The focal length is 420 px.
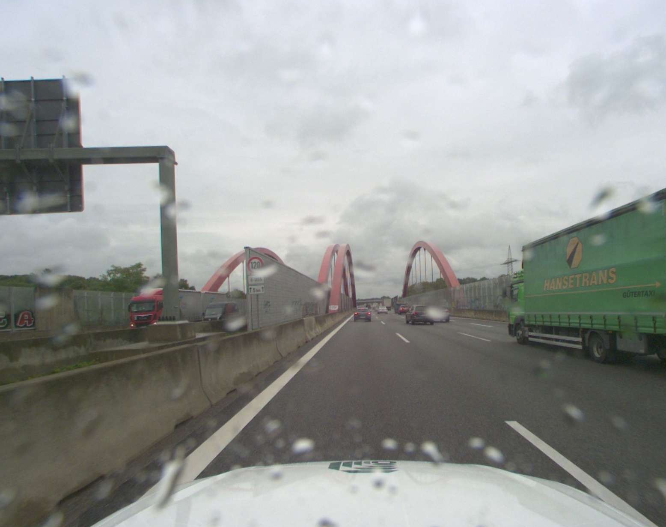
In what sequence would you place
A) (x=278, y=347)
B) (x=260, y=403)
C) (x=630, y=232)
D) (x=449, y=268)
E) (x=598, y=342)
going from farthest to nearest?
(x=449, y=268) > (x=278, y=347) > (x=598, y=342) > (x=630, y=232) > (x=260, y=403)

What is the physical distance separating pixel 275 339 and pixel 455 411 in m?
7.60

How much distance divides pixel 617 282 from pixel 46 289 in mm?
38306

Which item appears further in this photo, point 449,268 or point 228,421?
point 449,268

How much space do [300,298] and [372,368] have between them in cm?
2683

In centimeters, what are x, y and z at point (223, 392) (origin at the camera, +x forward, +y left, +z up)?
(706, 187, -219)

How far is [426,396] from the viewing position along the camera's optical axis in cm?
670

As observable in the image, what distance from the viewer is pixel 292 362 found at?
11.5 meters

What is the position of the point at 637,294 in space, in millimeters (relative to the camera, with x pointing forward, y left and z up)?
(8714, -6705, -667)

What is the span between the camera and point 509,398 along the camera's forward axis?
6.41 metres

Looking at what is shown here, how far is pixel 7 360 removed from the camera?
979 cm

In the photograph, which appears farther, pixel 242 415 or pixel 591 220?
pixel 591 220

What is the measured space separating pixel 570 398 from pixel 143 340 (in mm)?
14243

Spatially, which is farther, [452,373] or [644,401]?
[452,373]

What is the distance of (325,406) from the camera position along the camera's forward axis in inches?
246

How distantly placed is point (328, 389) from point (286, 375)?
1.92 meters

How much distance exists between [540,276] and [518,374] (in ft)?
20.4

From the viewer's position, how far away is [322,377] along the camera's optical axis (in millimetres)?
8860

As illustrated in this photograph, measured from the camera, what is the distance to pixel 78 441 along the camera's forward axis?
3684mm

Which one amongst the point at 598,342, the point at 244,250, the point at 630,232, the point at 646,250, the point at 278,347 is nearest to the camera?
the point at 646,250

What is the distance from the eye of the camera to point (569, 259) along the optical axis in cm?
1169

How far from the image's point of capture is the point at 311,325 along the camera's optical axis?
2049cm

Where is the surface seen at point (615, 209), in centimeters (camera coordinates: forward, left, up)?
(959, -668, 125)
